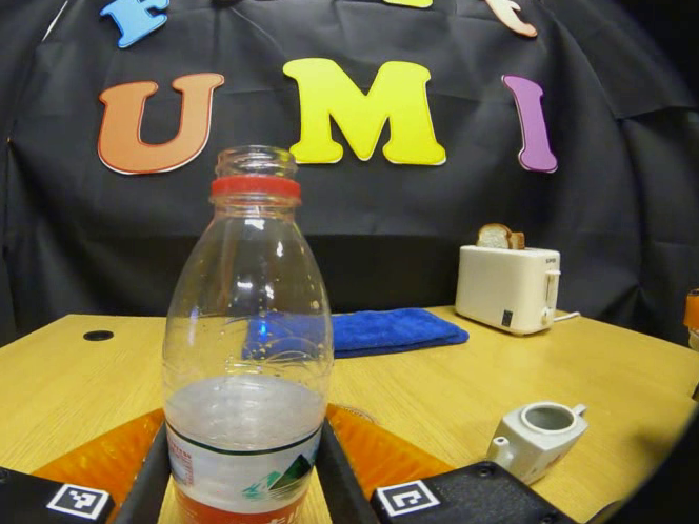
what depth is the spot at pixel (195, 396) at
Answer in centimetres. around 8.2 cm
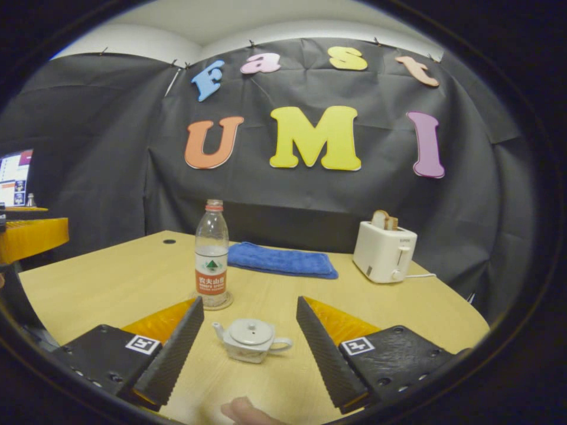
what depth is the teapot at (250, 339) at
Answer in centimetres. around 16.8 cm
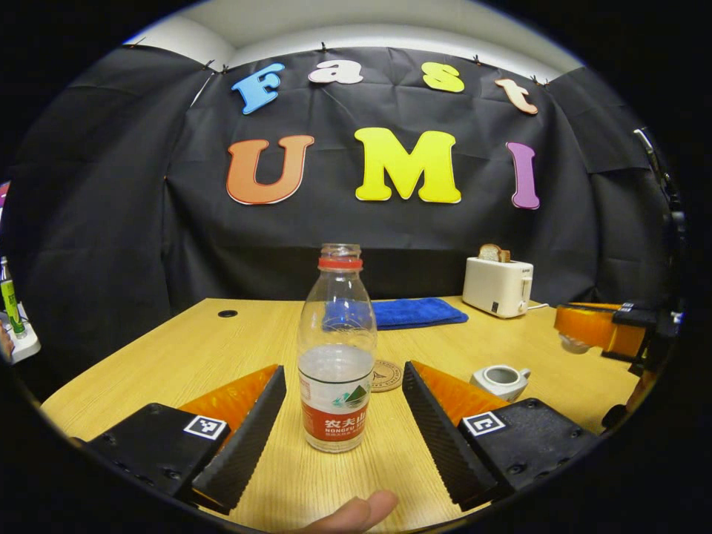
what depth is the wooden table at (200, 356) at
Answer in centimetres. around 29.8 cm
